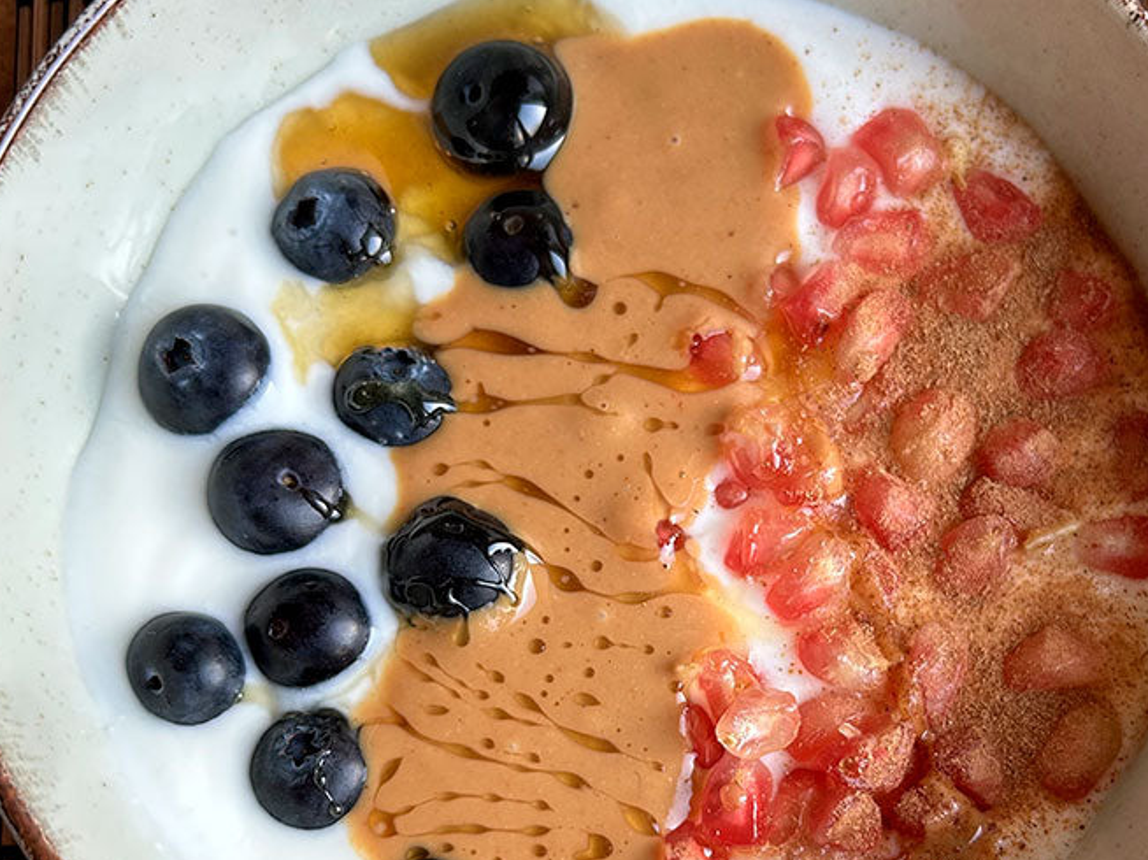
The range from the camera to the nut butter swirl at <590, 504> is 24.9 cm.
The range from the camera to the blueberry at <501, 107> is 24.3 cm.
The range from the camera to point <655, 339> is 25.1 cm.
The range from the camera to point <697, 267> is 25.1 cm.
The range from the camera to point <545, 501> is 24.9 cm.
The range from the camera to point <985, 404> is 24.8 cm.
